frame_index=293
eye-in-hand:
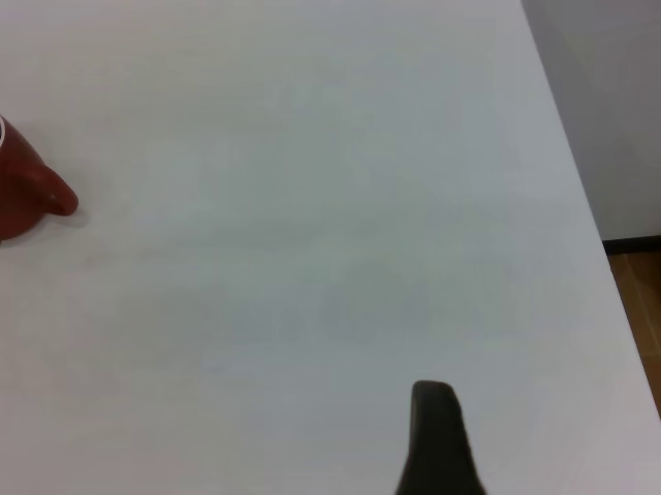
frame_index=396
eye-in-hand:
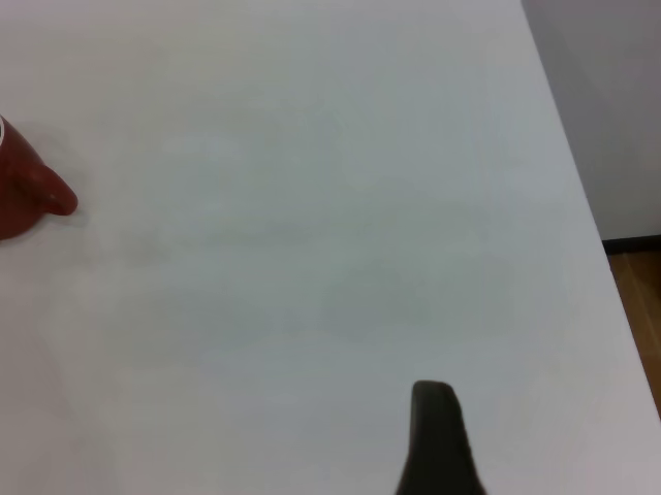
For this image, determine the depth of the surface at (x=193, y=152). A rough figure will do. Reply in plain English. About 58 cm.
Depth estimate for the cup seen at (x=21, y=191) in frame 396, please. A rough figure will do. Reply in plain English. It's 51 cm away.
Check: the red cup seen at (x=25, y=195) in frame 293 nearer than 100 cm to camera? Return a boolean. true
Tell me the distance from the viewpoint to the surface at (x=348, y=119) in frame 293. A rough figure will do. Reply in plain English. The camera is 60 cm from the surface at (x=348, y=119) in frame 293.
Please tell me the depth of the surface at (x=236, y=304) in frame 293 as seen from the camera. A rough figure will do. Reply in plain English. I'd estimate 51 cm.
